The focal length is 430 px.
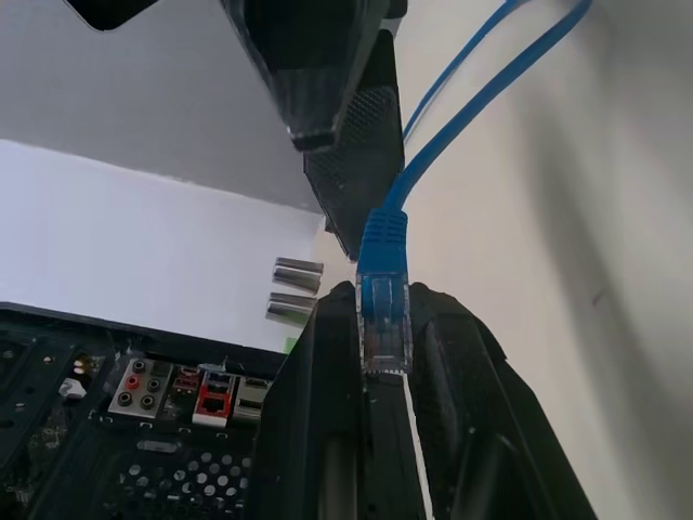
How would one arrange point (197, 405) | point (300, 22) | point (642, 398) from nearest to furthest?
1. point (300, 22)
2. point (642, 398)
3. point (197, 405)

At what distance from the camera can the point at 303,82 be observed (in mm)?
65

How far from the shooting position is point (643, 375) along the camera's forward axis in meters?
0.119

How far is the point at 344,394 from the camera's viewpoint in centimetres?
6.3

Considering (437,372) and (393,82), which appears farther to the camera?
(393,82)

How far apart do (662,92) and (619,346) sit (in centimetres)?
8.3

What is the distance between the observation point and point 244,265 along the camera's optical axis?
0.782 meters

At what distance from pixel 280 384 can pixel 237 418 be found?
0.207 m

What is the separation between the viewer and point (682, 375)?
0.109 meters

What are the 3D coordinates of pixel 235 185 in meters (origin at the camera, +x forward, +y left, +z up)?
(0.845, 0.220, 0.152)

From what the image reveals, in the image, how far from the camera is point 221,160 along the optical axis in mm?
801

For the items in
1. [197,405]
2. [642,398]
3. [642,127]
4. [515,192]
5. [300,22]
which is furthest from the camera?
[197,405]

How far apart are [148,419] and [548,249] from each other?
0.739 ft

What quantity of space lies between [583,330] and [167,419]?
8.55 inches

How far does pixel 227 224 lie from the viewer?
0.818 meters

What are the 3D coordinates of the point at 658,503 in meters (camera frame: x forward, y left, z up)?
(0.108, -0.080, -0.062)

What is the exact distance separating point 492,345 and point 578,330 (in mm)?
93

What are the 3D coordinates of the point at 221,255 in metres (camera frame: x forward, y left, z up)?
(0.785, 0.230, 0.014)

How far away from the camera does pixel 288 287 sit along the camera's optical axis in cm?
70.7

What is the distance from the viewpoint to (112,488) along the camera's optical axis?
0.688 feet

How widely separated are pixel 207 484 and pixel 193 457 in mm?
16

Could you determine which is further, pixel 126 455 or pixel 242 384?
pixel 242 384

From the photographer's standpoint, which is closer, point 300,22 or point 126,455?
point 300,22
